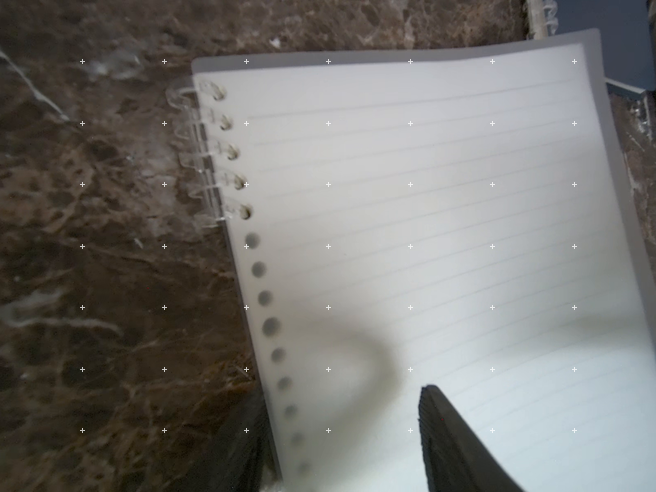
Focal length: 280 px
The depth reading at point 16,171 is 8.4 cm.
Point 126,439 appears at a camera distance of 8.7 cm.
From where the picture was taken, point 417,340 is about 11.2 cm away.
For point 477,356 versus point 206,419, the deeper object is point 477,356.
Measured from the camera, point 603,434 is 13.1 cm away.
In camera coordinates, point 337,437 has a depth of 10.6 cm.
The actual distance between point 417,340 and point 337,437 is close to 4.7 cm.
